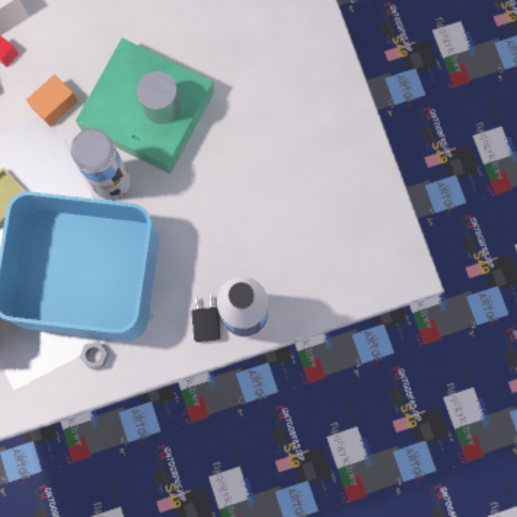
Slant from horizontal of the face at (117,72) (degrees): 0
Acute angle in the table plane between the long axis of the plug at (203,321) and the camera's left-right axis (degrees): 84
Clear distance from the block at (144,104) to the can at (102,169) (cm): 1.9
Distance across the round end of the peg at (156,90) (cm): 5.1
